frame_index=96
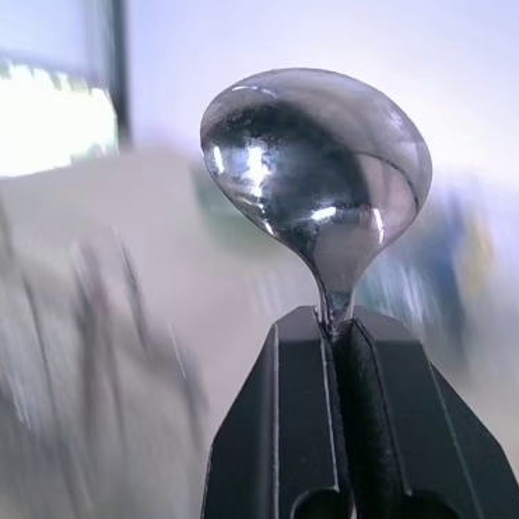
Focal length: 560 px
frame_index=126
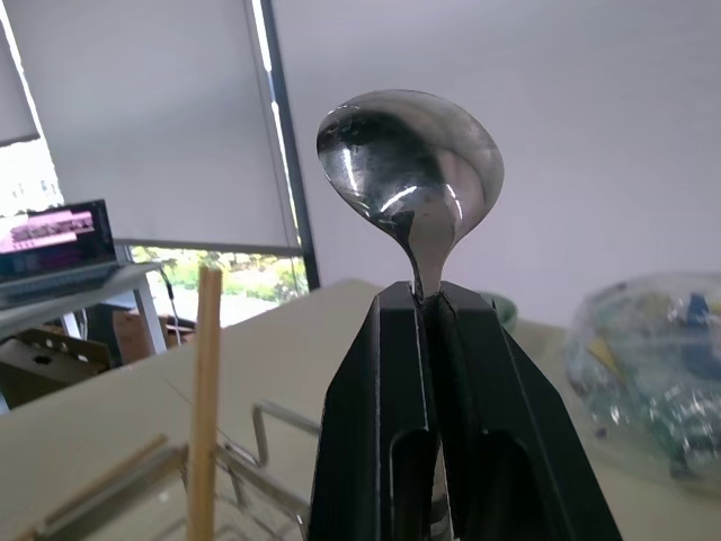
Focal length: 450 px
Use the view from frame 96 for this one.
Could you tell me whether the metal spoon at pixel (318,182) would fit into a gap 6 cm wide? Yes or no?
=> yes
